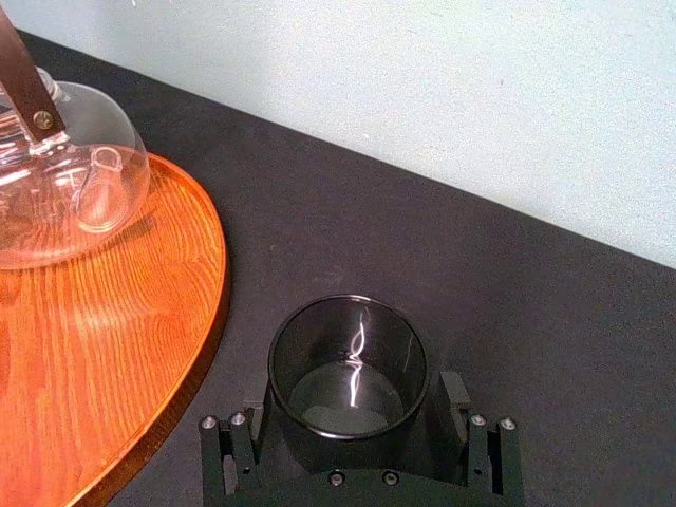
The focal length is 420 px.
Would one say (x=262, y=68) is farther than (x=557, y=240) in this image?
Yes

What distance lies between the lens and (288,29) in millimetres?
342

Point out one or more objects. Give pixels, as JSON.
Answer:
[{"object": "glass", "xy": [349, 364]}]

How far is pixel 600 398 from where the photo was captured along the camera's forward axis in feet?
0.724

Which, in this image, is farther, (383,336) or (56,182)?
(56,182)

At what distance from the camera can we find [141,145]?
0.302 metres

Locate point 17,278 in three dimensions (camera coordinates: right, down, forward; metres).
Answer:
(-0.213, 0.012, 0.272)

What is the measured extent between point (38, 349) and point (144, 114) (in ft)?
0.932

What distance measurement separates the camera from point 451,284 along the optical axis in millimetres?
275

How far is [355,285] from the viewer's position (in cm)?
27.4

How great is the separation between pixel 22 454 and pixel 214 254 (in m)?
0.147

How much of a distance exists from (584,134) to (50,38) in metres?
0.672

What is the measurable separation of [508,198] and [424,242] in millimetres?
85

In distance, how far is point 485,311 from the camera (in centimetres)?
26.0

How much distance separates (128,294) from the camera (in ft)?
0.866

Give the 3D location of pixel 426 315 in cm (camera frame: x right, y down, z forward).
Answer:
(5.3, 3.4, 25.8)

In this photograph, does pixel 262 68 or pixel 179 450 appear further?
pixel 262 68

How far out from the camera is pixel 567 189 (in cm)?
29.8
